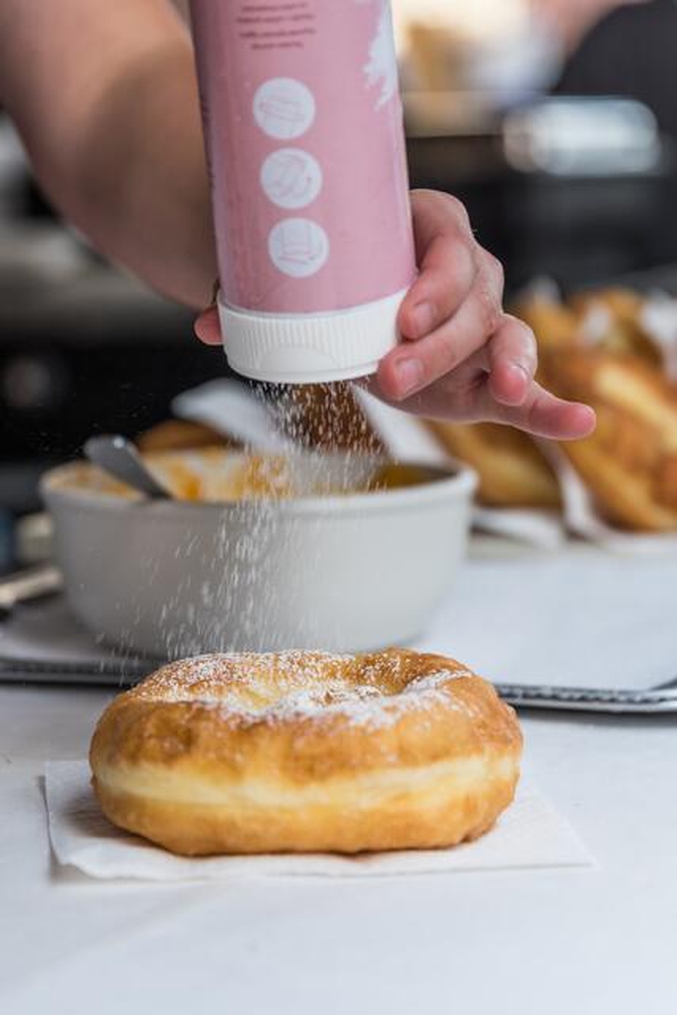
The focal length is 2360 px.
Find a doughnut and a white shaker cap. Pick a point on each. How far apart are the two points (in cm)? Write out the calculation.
Doughnut: pixel (306, 755), depth ~ 60.8 cm
White shaker cap: pixel (311, 341), depth ~ 62.1 cm
Offset in the image plane ~ 10.8 cm
Depth offset = 62.1 - 60.8 = 1.3 cm
Distance = sqrt(offset in the image plane**2 + depth offset**2) = sqrt(10.8**2 + 1.3**2) = 10.9 cm
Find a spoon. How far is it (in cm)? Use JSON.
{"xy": [124, 465], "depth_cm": 80.6}
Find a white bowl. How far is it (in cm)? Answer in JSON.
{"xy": [262, 566], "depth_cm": 78.7}
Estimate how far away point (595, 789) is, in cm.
67.8
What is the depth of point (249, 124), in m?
0.612
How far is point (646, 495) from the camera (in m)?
1.034
